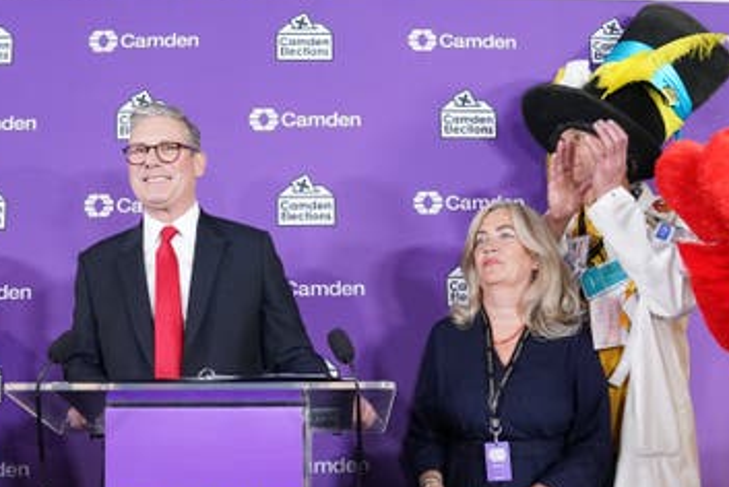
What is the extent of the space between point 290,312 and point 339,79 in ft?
3.76

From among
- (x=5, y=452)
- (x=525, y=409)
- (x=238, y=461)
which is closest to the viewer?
(x=238, y=461)

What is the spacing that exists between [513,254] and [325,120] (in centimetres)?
119

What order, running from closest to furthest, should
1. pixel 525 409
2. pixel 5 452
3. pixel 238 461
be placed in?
1. pixel 238 461
2. pixel 525 409
3. pixel 5 452

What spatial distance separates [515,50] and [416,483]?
5.85 feet

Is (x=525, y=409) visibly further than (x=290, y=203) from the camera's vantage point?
No

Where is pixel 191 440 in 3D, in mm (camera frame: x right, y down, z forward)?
(-330, 375, 2119)

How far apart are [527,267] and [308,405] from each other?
3.45ft

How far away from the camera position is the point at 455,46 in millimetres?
4085

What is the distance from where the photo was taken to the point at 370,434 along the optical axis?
3.77m

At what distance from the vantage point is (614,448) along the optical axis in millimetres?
3083

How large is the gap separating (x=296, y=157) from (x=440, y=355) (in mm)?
1194

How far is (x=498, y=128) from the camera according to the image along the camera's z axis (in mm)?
4033

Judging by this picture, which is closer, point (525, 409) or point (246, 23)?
point (525, 409)

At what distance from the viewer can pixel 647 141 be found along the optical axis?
340cm

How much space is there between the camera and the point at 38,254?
3.90 meters

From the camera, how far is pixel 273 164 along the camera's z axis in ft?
13.0

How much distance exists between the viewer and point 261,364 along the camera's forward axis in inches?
127

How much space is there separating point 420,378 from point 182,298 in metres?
0.71

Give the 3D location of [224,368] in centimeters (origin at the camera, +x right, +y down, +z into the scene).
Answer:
(-40, 35, 315)

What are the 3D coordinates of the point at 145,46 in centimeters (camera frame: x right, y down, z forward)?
(-78, -70, 404)

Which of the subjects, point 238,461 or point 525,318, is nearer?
point 238,461

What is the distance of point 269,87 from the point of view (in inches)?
159
